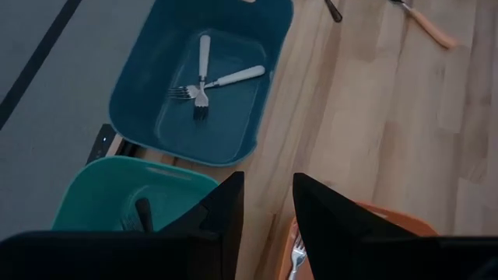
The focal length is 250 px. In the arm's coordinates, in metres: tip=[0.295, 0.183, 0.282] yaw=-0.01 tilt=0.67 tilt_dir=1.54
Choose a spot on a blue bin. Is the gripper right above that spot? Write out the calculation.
Blue bin: pixel (246, 26)
Spot straight below the gripper: (255, 214)
Gap right in the image ≈ -0.014 m
Gap up in the image ≈ 0.318 m
Image right, in the arm's axes = (cos(yaw), sin(yaw)) = (cos(-0.01), sin(-0.01)) = (1.000, -0.010)
Image up, in the arm's axes = (-sin(yaw), cos(yaw)) = (0.010, 1.000)
Move = gap right × image right + gap up × image up = -0.014 × (1.000, -0.010) + 0.318 × (0.010, 1.000) = (-0.011, 0.318) m
Goal = tip + move = (0.295, 0.183) + (-0.011, 0.318) = (0.284, 0.501) m
Distance to move = √((-0.011)² + 0.318²) = 0.318 m
Lined up (within 0.02 m)? 0.318 ≥ 0.02, so no
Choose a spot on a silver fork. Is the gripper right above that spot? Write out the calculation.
Silver fork: pixel (298, 256)
Spot straight below the gripper: (255, 214)
Gap right in the image ≈ 0.065 m
Gap up in the image ≈ -0.059 m
Image right, in the arm's axes = (cos(yaw), sin(yaw)) = (cos(-0.01), sin(-0.01)) = (1.000, -0.010)
Image up, in the arm's axes = (-sin(yaw), cos(yaw)) = (0.010, 1.000)
Move = gap right × image right + gap up × image up = 0.065 × (1.000, -0.010) + (-0.059) × (0.010, 1.000) = (0.064, -0.060) m
Goal = tip + move = (0.295, 0.183) + (0.064, -0.060) = (0.359, 0.123) m
Distance to move = √(0.064² + (-0.060)²) = 0.088 m
Lined up (within 0.02 m)? 0.088 ≥ 0.02, so no
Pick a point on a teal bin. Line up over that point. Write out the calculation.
Teal bin: pixel (120, 179)
Spot straight below the gripper: (255, 214)
Gap right in the image ≈ -0.178 m
Gap up in the image ≈ 0.042 m
Image right, in the arm's axes = (cos(yaw), sin(yaw)) = (cos(-0.01), sin(-0.01)) = (1.000, -0.010)
Image up, in the arm's axes = (-sin(yaw), cos(yaw)) = (0.010, 1.000)
Move = gap right × image right + gap up × image up = -0.178 × (1.000, -0.010) + 0.042 × (0.010, 1.000) = (-0.178, 0.044) m
Goal = tip + move = (0.295, 0.183) + (-0.178, 0.044) = (0.117, 0.227) m
Distance to move = √((-0.178)² + 0.044²) = 0.183 m
Already lined up (within 0.02 m)? 0.183 ≥ 0.02, so no
